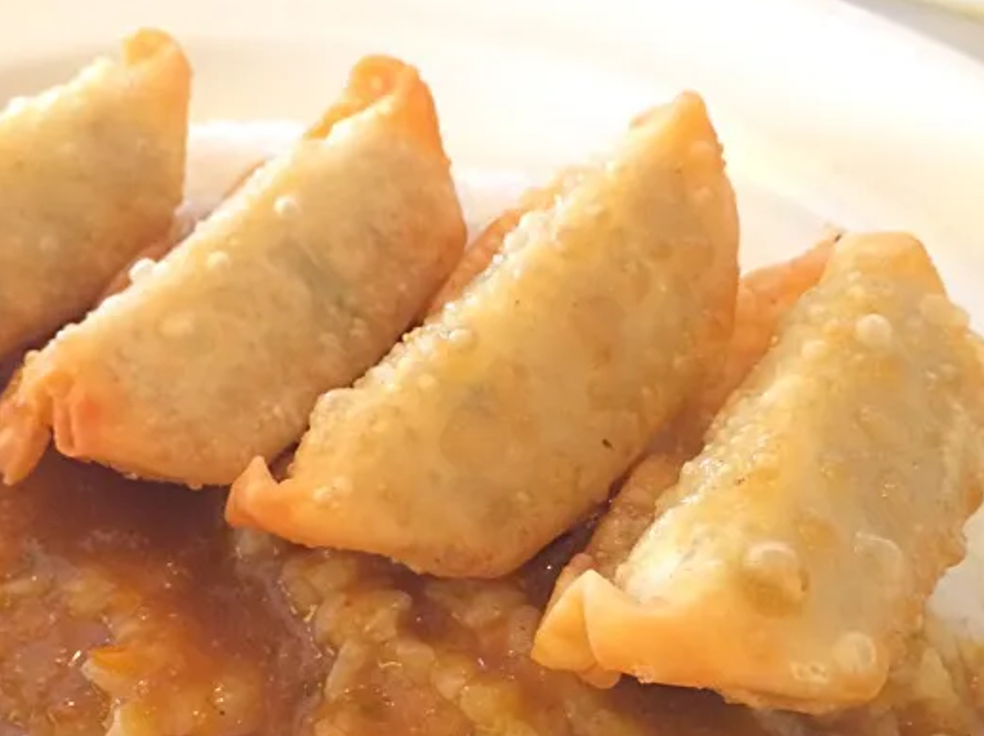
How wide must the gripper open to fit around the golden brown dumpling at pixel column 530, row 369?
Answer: 32 millimetres
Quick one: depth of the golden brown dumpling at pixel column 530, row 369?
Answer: 306 millimetres
